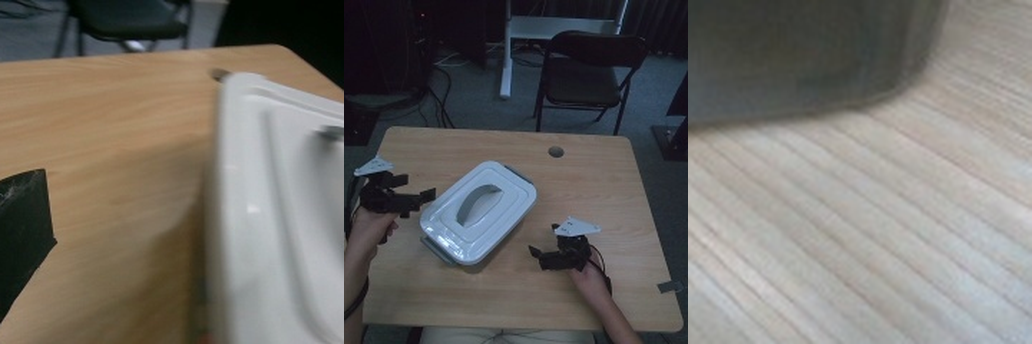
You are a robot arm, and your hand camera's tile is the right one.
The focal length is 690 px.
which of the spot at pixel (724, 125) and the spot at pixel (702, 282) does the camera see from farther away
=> The spot at pixel (724, 125) lies farther out.
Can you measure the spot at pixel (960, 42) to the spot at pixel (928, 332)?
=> Roughly 9.1 centimeters in a straight line.
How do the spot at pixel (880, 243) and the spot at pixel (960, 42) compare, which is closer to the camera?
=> The spot at pixel (880, 243) is nearer.
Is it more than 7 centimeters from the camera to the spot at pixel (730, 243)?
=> Yes
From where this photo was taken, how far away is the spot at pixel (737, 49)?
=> Approximately 15.6 centimeters.
